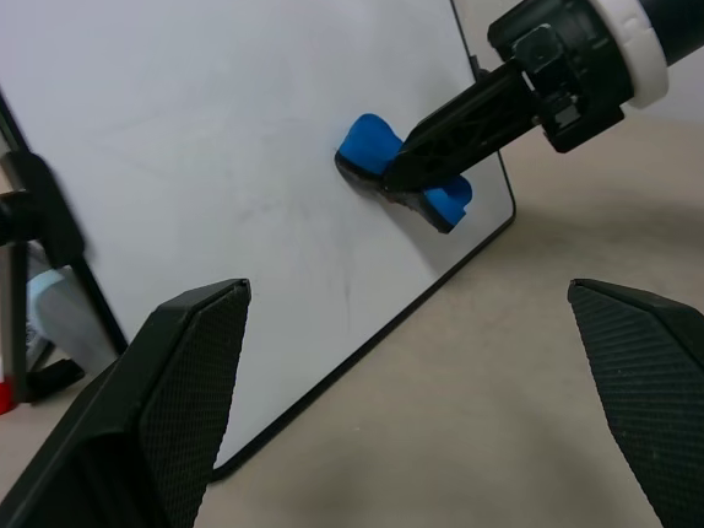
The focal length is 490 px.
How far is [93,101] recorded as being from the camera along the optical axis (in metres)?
0.145

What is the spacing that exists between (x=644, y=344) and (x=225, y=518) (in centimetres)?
13.2

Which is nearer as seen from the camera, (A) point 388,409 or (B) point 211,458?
(B) point 211,458

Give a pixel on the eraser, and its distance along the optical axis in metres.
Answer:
(377, 156), 0.213 metres

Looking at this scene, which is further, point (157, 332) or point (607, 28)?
point (607, 28)

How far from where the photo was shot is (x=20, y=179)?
12.8 cm

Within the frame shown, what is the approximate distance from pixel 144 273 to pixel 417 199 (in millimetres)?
118

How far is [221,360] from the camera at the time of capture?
8.7cm

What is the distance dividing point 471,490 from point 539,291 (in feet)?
0.419

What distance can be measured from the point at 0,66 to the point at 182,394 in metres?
0.118

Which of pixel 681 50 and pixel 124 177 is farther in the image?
pixel 681 50

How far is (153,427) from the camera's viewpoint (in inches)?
2.46

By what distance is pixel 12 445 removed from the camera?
0.182 meters

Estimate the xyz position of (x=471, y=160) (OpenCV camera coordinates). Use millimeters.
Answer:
(50, -43, 201)

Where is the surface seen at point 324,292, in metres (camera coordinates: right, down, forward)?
(-0.011, 0.012, 0.201)

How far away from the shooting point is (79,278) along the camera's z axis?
0.458 feet

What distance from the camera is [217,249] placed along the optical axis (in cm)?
16.9

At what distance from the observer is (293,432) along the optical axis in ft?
0.589
